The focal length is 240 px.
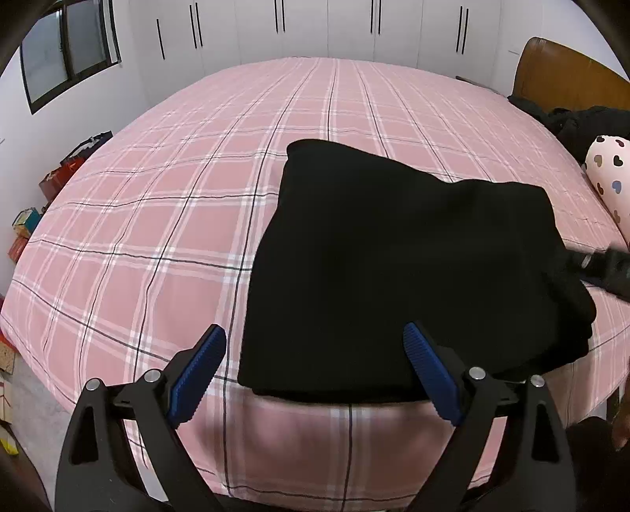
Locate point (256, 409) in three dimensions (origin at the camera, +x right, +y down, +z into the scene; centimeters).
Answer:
(-4.1, 10.2, 13.8)

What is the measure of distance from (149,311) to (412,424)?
22.6cm

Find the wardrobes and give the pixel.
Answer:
[326,28]

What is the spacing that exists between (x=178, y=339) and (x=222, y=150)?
0.282 metres

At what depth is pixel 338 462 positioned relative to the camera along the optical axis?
0.118 meters

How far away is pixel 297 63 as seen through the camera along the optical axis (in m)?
0.870

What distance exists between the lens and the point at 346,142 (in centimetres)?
32.7

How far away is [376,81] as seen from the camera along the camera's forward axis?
0.624 m

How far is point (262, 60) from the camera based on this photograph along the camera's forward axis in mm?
1621

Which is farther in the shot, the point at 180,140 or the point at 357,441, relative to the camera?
the point at 180,140

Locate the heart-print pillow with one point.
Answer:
(609,173)

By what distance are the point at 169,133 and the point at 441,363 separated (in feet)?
1.911

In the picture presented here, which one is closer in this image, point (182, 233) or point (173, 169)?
point (182, 233)

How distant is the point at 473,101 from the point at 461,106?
21.5cm

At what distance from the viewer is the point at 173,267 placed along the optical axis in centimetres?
19.8

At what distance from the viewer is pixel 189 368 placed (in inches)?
3.07

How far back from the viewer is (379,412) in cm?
13.8

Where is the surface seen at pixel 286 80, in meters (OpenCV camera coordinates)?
(-0.100, -0.564, 0.617)

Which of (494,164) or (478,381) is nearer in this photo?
(478,381)
